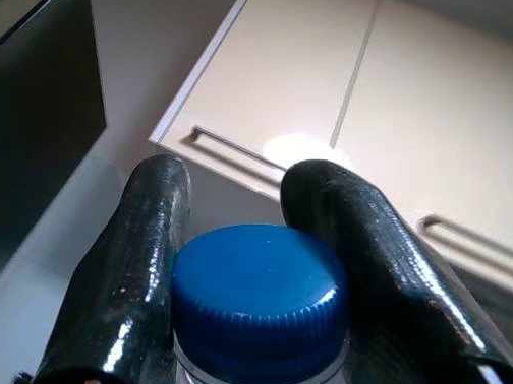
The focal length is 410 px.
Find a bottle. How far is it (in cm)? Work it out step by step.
Position in the image: (259, 300)
Edge pixels: (173, 305), (346, 305)
Span in pixels = 346 - 173 = 173 px
True span: about 2.6 cm
Distance from the camera = focal length * true span / span in pixels = 410 * 2.6 / 173 = 6.2 cm
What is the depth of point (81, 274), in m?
0.062
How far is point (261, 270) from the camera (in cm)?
6.6
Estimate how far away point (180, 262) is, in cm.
6.8
